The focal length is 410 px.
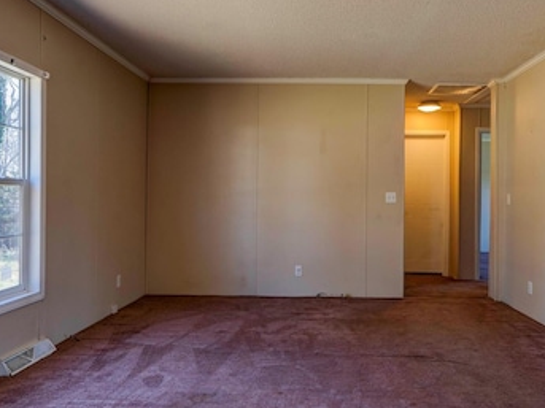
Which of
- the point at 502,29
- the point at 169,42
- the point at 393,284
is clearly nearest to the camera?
the point at 502,29

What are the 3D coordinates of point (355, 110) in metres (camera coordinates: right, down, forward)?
(1.01, -1.12, 4.76)

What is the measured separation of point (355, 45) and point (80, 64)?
93.5 inches

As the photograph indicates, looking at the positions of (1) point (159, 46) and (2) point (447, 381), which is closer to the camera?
(2) point (447, 381)

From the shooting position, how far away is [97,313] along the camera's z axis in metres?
3.98

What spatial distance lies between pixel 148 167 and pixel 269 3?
2750 mm

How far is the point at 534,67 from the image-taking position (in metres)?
3.78

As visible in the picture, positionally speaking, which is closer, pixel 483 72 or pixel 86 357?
pixel 86 357

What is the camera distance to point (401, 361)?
115 inches

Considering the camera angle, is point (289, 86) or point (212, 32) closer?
point (212, 32)

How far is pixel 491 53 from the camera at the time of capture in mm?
3663

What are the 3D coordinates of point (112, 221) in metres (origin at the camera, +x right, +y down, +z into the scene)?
(-1.54, 0.17, 4.23)

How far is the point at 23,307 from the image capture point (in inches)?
119

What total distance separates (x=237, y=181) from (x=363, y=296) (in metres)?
2.02

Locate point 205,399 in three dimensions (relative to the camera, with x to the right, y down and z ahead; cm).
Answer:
(-37, 114, 245)

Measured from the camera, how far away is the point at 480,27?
3.11 meters

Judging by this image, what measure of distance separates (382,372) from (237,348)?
3.74ft

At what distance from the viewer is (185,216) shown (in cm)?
502

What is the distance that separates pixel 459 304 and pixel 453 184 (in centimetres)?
221

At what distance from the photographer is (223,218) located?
497 cm

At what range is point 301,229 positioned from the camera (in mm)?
4844

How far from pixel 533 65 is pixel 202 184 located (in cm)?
380

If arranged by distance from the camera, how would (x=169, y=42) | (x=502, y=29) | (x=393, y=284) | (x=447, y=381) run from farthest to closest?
(x=393, y=284)
(x=169, y=42)
(x=502, y=29)
(x=447, y=381)
